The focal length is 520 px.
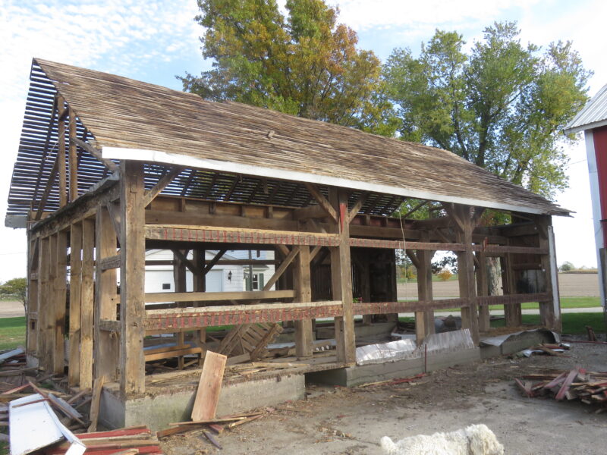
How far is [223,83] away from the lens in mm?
25594

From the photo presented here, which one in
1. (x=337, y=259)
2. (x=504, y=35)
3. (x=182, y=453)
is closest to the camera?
(x=182, y=453)

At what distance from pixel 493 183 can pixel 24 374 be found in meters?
12.0

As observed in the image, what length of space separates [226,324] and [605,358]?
8446 millimetres

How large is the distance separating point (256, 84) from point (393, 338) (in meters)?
16.2

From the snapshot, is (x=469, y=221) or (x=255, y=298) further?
(x=469, y=221)

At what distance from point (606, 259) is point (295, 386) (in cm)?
960

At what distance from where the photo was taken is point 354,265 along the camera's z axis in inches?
696

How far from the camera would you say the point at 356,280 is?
18016 millimetres

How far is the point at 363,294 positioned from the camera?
1756 cm

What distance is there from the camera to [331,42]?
26.5m

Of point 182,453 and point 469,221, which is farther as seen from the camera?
point 469,221

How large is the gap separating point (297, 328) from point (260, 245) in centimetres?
424

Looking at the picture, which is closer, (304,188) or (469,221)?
(469,221)

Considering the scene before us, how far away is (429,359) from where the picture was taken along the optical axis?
1022cm

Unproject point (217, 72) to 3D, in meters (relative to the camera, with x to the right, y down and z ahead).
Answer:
(-4.26, -7.67, 25.75)

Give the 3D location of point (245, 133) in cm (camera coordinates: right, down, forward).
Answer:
(-101, -162, 902)

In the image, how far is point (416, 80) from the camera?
29.3m

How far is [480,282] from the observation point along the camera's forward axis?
14.8 m

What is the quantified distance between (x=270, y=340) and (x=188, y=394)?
2.45m

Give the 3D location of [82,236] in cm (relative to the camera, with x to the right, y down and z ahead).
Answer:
(-392, 15, 923)

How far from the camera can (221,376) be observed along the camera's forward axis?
7.12m

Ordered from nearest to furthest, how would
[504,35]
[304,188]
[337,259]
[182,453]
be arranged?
[182,453] → [337,259] → [304,188] → [504,35]
